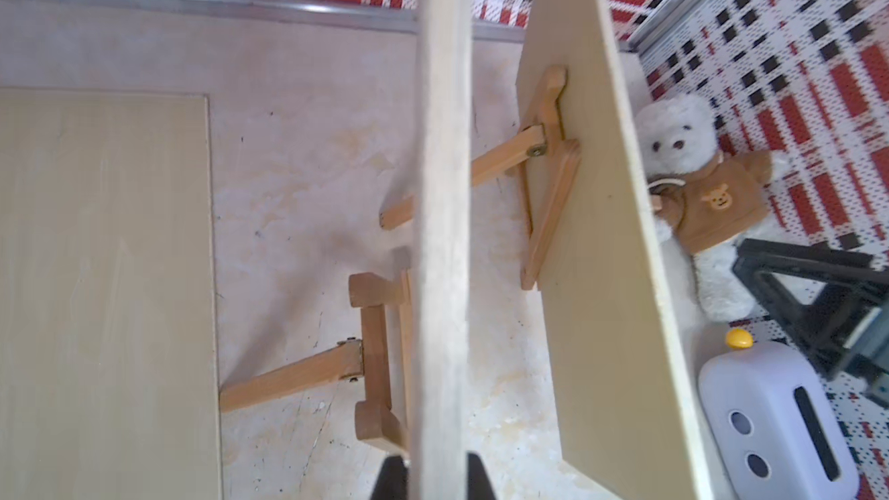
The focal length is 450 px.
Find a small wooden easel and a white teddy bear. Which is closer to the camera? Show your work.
Small wooden easel: at (540, 139), depth ≈ 40.0 cm
White teddy bear: at (710, 206), depth ≈ 65.1 cm
Depths: 40.0 < 65.1
Closer to the camera: small wooden easel
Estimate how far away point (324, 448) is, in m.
0.458
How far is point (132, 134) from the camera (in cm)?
48.6
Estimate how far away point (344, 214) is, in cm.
54.2
